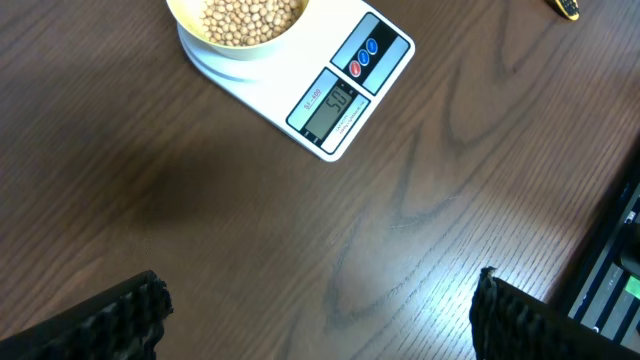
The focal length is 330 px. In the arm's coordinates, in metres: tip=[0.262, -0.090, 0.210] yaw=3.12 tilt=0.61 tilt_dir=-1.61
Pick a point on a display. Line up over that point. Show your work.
Display: at (338, 100)
Where the gripper would land: (317, 250)
Gap right in the image ≈ 0.018 m
Gap up in the image ≈ 0.142 m
Image right, in the arm's axes = (cos(yaw), sin(yaw)) = (cos(3.12), sin(3.12)) = (-1.000, 0.022)
Image up, in the arm's axes = (-sin(yaw), cos(yaw)) = (-0.022, -1.000)
Move = gap right · image right + gap up · image up = 0.018 · (-1.000, 0.022) + 0.142 · (-0.022, -1.000) = (-0.021, -0.142) m
New position = tip + move = (0.262, -0.090) + (-0.021, -0.142) = (0.241, -0.232) m
Length of the move = √((-0.021)² + (-0.142)²) = 0.144 m
Lined up before the move (within 0.02 m)? 0.144 ≥ 0.02, so no
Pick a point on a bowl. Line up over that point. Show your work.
Bowl: at (256, 51)
Where the gripper would land: (317, 250)
Gap right in the image ≈ -0.053 m
Gap up in the image ≈ 0.162 m
Image right, in the arm's axes = (cos(yaw), sin(yaw)) = (cos(3.12), sin(3.12)) = (-1.000, 0.022)
Image up, in the arm's axes = (-sin(yaw), cos(yaw)) = (-0.022, -1.000)
Move = gap right · image right + gap up · image up = -0.053 · (-1.000, 0.022) + 0.162 · (-0.022, -1.000) = (0.049, -0.163) m
New position = tip + move = (0.262, -0.090) + (0.049, -0.163) = (0.311, -0.253) m
Length of the move = √(0.049² + (-0.163)²) = 0.170 m
Lined up before the move (within 0.02 m)? 0.170 ≥ 0.02, so no
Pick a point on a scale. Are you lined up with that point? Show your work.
Scale: at (316, 86)
Where the gripper would land: (317, 250)
Gap right in the image ≈ -0.003 m
Gap up in the image ≈ 0.154 m
Image right, in the arm's axes = (cos(yaw), sin(yaw)) = (cos(3.12), sin(3.12)) = (-1.000, 0.022)
Image up, in the arm's axes = (-sin(yaw), cos(yaw)) = (-0.022, -1.000)
Move = gap right · image right + gap up · image up = -0.003 · (-1.000, 0.022) + 0.154 · (-0.022, -1.000) = (0.000, -0.154) m
New position = tip + move = (0.262, -0.090) + (0.000, -0.154) = (0.262, -0.244) m
Length of the move = √(0.000² + (-0.154)²) = 0.154 m
Lined up (within 0.02 m)? 0.154 ≥ 0.02, so no
